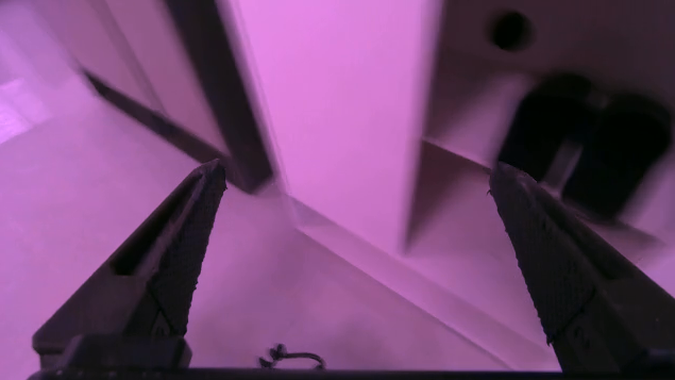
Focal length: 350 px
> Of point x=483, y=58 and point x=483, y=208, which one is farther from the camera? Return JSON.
{"estimate": "point x=483, y=208"}
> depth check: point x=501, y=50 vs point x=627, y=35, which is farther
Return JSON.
{"estimate": "point x=501, y=50"}
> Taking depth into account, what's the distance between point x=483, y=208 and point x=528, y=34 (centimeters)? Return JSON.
{"estimate_cm": 28.6}
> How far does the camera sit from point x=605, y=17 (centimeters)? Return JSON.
{"estimate_cm": 38.3}
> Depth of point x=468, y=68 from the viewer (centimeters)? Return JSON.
{"estimate_cm": 50.7}
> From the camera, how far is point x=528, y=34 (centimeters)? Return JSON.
{"estimate_cm": 44.4}
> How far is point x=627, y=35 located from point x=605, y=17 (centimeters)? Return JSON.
{"estimate_cm": 3.1}
